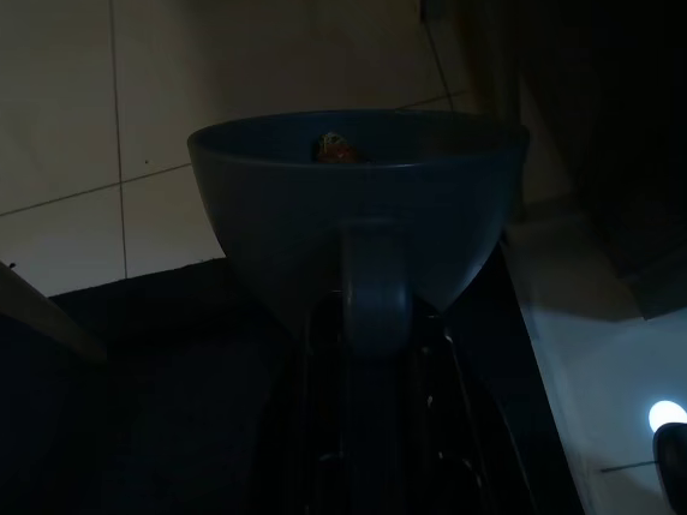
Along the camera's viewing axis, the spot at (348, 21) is 33 in out.
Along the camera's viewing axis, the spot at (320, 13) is 33 in out.
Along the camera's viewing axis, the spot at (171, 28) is 34 in out.
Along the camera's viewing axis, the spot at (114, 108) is 32 in out.
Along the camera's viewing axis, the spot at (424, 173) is 4 in out.
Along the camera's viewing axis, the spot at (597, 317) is 24 in out.
